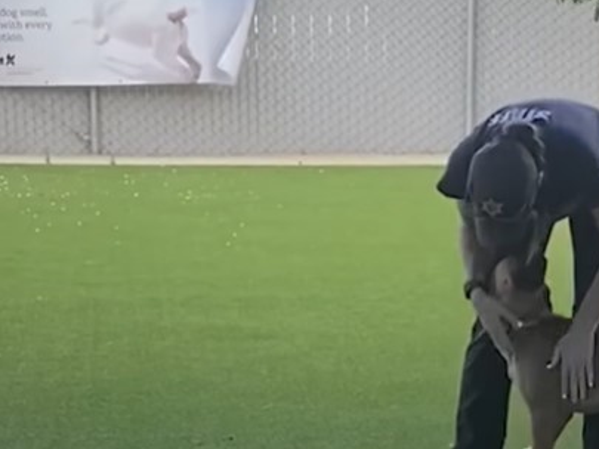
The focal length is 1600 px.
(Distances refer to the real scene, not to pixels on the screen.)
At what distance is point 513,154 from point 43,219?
6.67 meters

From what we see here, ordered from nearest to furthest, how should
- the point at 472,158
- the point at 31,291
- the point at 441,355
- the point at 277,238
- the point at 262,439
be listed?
the point at 472,158
the point at 262,439
the point at 441,355
the point at 31,291
the point at 277,238

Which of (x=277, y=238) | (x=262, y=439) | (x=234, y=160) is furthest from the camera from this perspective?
(x=234, y=160)

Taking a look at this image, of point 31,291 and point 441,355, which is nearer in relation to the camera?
point 441,355

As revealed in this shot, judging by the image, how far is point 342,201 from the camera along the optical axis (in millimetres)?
11065

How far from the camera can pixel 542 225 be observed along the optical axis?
4.03 metres

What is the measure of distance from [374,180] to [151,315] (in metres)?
5.21

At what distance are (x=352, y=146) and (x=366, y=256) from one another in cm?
587

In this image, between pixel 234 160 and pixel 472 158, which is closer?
pixel 472 158

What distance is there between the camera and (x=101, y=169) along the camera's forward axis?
514 inches

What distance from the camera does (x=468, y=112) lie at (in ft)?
47.4

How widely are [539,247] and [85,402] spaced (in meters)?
2.25

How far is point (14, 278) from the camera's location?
26.7 ft

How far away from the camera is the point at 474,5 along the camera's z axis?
14299 millimetres

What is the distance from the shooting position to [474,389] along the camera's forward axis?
453 centimetres

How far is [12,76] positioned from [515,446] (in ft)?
32.0

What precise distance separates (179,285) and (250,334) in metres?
1.17

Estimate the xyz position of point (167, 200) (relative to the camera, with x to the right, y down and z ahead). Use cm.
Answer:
(-89, -17, 1108)

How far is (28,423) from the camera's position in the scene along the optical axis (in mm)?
5538

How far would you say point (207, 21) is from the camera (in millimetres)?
14183

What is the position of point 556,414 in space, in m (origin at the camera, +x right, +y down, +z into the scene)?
(0.67, 0.50, 4.14)

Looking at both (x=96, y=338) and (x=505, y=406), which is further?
(x=96, y=338)

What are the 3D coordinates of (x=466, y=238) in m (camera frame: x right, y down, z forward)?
(0.43, 0.04, 4.13)
